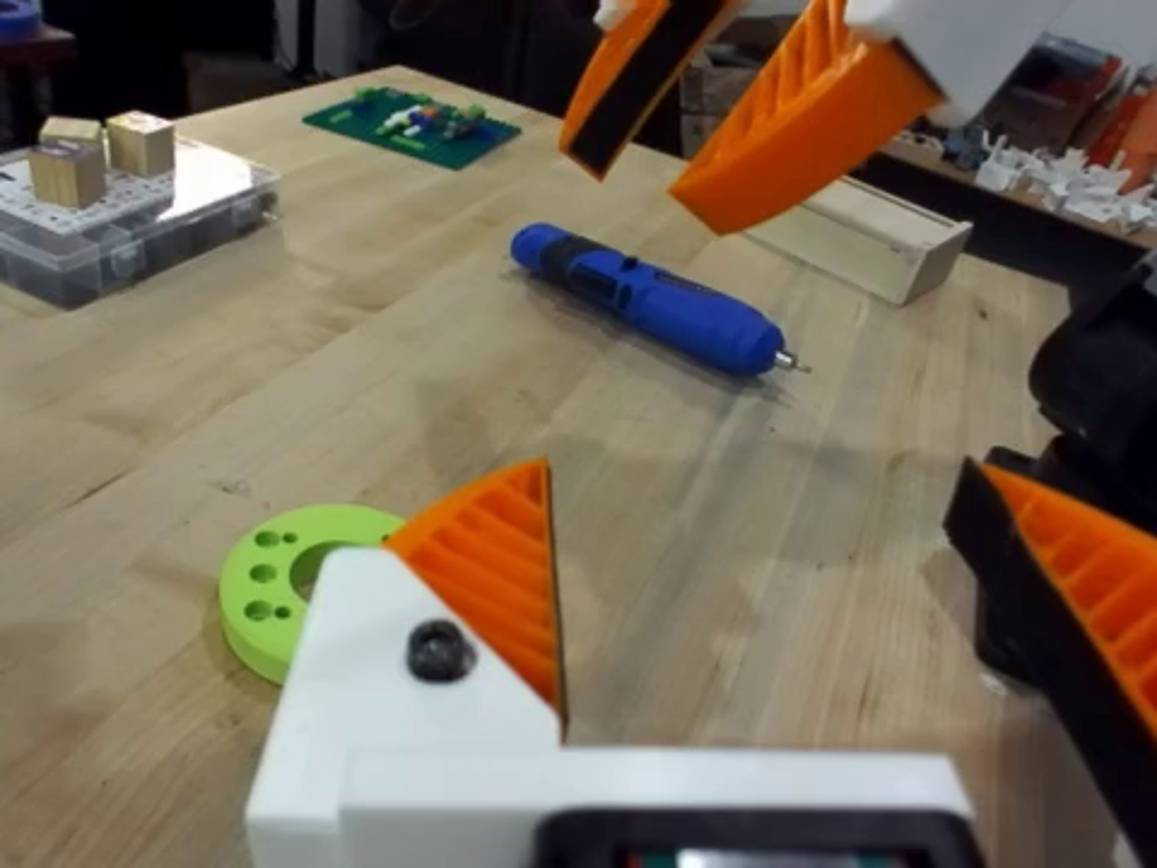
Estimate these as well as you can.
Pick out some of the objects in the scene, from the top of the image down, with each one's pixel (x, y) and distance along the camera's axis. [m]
small wooden block: [83, 131]; 0.513 m
small wooden block: [141, 143]; 0.540 m
small wooden block: [68, 174]; 0.494 m
white wooden box: [895, 249]; 0.703 m
blue electric screwdriver: [721, 331]; 0.551 m
lime green plastic ring: [266, 579]; 0.338 m

